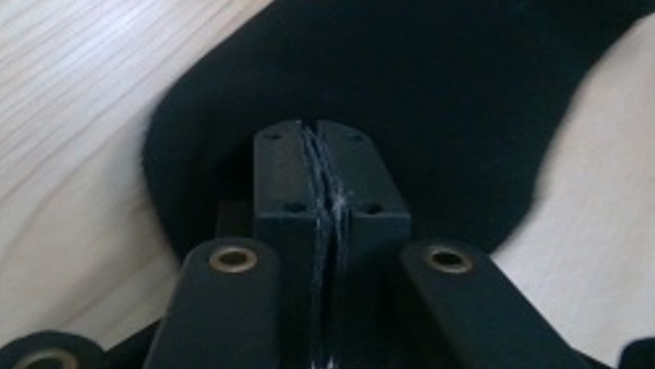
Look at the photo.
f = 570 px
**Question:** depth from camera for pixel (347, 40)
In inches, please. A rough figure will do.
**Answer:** 6 inches

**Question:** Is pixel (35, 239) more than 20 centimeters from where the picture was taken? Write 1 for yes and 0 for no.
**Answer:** 0

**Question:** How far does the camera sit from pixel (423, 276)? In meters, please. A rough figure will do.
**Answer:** 0.07 meters

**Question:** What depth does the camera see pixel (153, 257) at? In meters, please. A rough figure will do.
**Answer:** 0.11 meters

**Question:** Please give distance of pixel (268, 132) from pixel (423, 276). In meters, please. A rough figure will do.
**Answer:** 0.05 meters

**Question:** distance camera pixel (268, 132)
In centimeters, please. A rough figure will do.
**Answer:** 11 centimeters

